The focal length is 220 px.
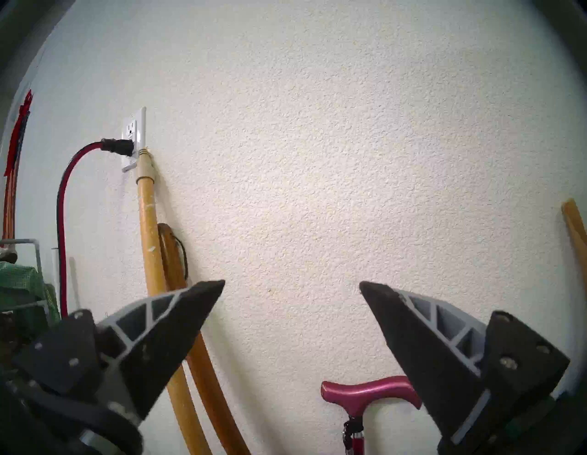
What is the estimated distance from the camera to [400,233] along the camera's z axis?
0.245 meters

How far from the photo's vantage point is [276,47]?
0.296 m

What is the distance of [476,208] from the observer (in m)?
0.220

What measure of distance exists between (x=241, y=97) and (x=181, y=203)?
18.5 cm

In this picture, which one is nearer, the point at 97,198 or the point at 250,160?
the point at 250,160

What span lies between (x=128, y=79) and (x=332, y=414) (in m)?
0.713

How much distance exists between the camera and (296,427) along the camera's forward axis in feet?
0.911

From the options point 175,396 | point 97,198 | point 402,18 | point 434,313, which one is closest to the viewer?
point 434,313

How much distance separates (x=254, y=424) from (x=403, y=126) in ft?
1.515

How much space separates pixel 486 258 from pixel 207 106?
0.426m

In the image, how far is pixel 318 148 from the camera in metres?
0.276

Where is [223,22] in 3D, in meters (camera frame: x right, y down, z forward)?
(-0.118, -0.354, 0.328)

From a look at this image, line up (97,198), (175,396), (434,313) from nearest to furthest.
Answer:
(434,313), (175,396), (97,198)

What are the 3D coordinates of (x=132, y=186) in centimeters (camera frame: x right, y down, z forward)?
(-29.5, -7.3, 38.2)

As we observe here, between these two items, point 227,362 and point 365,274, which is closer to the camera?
point 365,274

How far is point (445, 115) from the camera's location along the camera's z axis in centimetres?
23.0

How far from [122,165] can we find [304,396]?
50.0 centimetres

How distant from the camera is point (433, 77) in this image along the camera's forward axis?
0.762ft

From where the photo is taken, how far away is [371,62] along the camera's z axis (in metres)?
0.256

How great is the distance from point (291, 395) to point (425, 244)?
0.261 metres

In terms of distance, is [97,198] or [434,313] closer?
[434,313]

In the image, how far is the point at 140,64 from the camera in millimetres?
394

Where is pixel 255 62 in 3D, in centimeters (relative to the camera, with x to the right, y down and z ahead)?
(-5.3, -24.4, 30.6)
